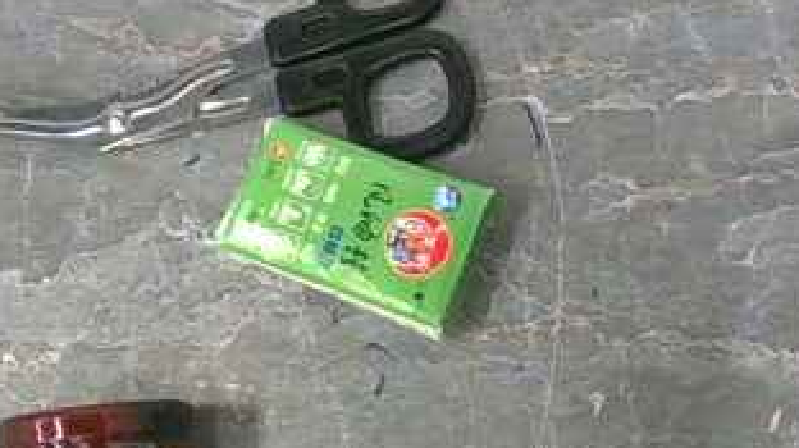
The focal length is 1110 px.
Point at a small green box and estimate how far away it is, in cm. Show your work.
Pixel: (344, 216)
Opposite edges: (246, 174), (466, 264)
Span in the image = sqrt((466 - 246)^2 + (264 - 174)^2) = 238 px
True span ≈ 5.6 cm
Distance from the camera = focal length * true span / span in the image = 1110 * 5.6 / 238 = 26.1 cm
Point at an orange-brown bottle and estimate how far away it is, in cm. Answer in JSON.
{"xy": [57, 444], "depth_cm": 23.9}
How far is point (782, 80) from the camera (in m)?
0.254
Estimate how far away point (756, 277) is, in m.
0.251
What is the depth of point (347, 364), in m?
0.271
